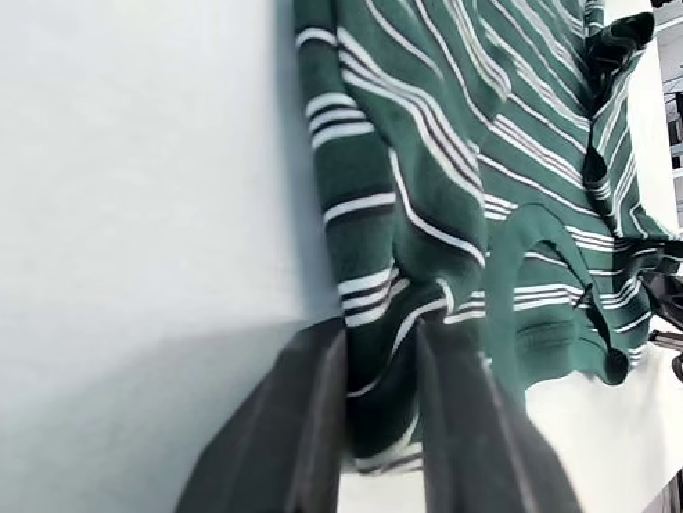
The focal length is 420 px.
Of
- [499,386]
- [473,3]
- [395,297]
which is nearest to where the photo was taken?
[499,386]

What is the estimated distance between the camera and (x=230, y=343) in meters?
0.092

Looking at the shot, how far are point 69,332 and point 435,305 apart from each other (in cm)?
7.6

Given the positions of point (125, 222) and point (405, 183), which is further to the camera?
point (405, 183)

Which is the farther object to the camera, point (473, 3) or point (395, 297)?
point (473, 3)

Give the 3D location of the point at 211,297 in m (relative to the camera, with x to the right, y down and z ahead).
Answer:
(-0.027, 0.009, 0.090)

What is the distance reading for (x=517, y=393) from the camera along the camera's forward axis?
159 millimetres

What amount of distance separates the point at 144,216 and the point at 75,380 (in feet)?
0.103

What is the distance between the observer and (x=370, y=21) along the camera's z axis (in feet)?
0.397

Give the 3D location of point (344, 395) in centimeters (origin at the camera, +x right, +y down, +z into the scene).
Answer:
(0.1, 3.0, 8.7)

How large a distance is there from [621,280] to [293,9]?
26.9cm

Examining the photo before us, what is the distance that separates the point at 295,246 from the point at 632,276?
272 millimetres

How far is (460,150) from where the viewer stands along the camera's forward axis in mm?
126

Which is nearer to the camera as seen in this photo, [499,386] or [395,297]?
[499,386]

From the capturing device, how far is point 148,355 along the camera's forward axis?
0.266ft

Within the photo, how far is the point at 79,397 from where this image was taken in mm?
73

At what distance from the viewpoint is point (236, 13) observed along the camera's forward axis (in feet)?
0.341

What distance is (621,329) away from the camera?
0.850ft

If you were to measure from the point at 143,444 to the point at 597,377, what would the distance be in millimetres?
259

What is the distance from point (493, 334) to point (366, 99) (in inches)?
3.64

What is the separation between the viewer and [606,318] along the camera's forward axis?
247mm

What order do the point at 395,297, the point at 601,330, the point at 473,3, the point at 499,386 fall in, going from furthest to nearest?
the point at 601,330, the point at 473,3, the point at 395,297, the point at 499,386

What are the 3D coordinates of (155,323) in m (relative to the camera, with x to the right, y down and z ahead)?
(-0.036, 0.013, 0.083)
